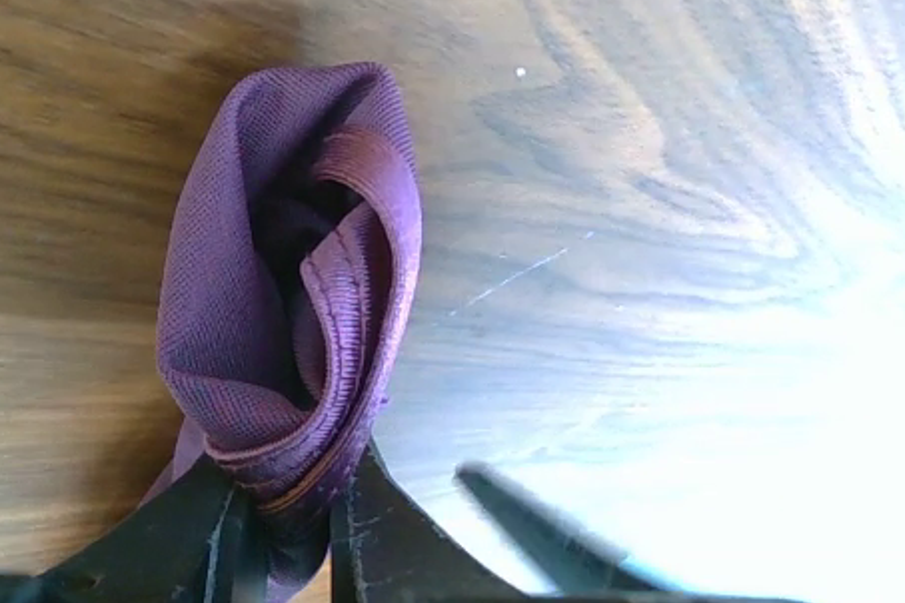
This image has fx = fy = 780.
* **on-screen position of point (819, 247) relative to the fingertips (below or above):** above
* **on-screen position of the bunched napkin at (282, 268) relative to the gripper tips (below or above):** above
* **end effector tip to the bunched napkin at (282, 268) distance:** 4.0 cm
